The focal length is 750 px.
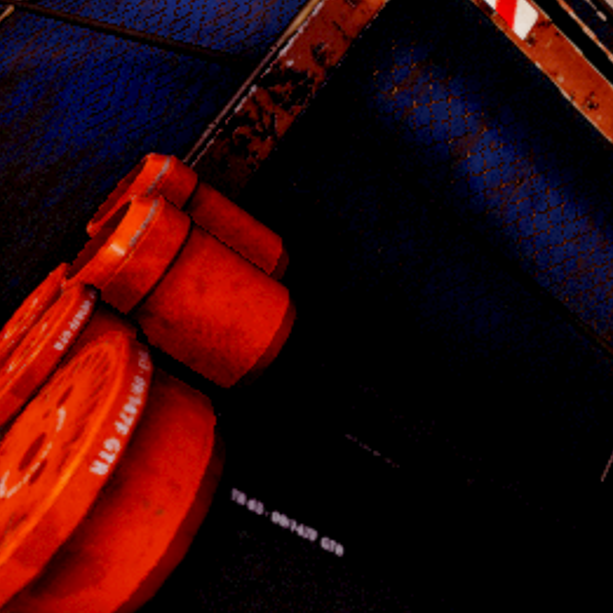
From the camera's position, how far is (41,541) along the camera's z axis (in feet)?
2.53

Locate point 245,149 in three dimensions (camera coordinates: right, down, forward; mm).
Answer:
(-159, -429, 2052)

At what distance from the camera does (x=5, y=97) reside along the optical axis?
342cm

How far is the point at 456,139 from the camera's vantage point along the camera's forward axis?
264 cm

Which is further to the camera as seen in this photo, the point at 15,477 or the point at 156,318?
the point at 156,318

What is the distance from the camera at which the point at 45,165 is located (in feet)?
9.66

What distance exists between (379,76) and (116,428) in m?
2.00

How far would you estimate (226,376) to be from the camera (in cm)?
164

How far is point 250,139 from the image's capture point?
2.05 meters

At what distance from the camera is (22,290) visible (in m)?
2.63

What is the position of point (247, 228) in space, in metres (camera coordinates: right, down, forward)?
(-0.13, -0.19, 1.85)

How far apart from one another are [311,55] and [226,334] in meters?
0.90

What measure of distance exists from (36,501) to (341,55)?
162cm

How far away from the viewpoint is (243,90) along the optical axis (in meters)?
2.35

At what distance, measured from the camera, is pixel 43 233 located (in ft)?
8.94

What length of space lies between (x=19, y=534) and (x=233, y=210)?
1.17 metres

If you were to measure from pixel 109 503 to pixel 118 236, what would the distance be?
796 millimetres

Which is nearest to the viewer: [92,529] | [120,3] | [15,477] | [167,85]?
[92,529]

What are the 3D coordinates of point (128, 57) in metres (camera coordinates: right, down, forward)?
(-0.70, -0.99, 3.03)

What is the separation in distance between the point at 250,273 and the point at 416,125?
122 centimetres

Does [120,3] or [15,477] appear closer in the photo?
[15,477]

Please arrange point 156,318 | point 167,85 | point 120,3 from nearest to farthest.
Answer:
1. point 156,318
2. point 167,85
3. point 120,3

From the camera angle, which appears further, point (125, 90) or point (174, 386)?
point (125, 90)
